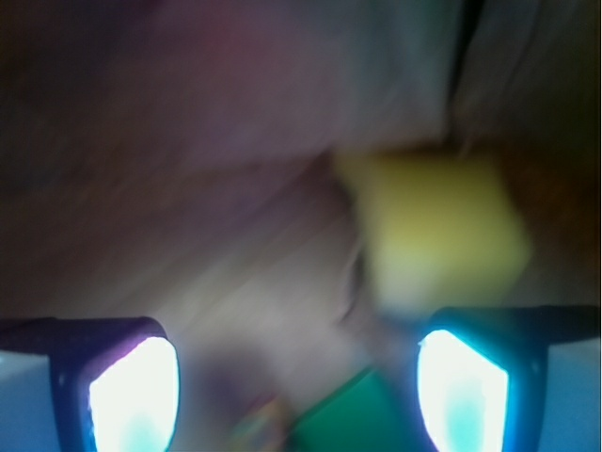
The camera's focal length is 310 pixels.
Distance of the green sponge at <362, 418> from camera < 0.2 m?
Yes.
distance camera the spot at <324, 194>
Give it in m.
About 0.116 m.
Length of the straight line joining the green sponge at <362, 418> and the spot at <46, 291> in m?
About 0.107 m.
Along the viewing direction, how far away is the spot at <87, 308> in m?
About 0.103 m.
